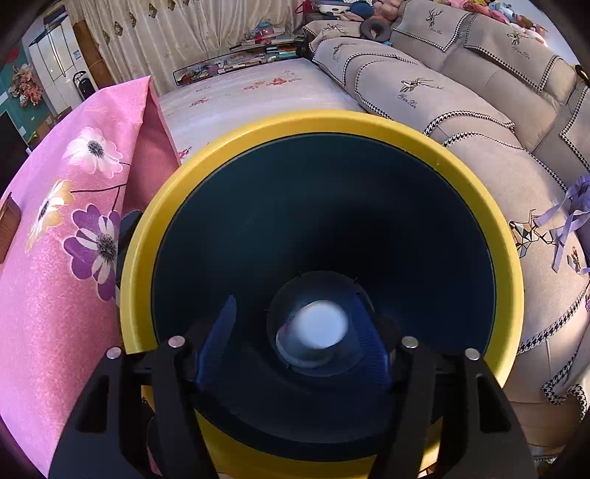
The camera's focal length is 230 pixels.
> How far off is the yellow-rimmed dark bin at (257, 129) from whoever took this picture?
About 15.1 centimeters from the camera.
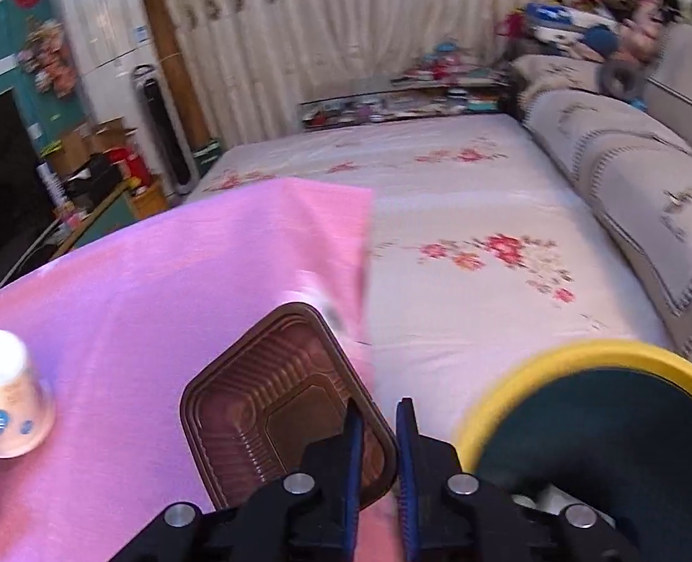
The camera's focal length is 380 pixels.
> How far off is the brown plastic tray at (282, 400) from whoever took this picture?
About 14.1 centimeters from the camera.
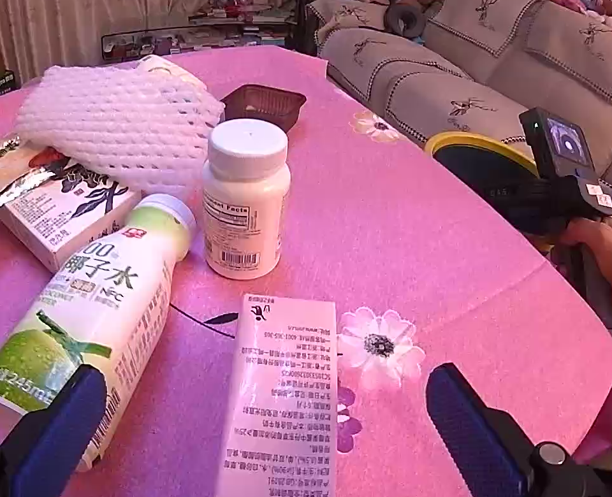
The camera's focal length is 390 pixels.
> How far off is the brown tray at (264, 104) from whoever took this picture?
About 36.4 centimeters from the camera.
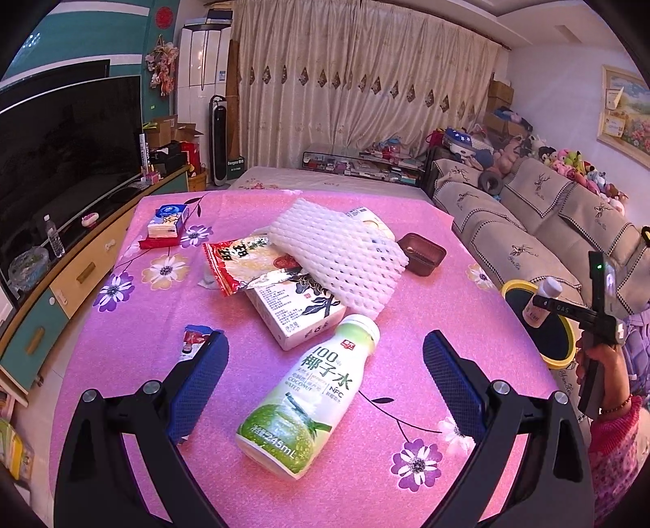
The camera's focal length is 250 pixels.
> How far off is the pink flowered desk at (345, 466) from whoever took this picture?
About 14.9 centimeters from the camera.
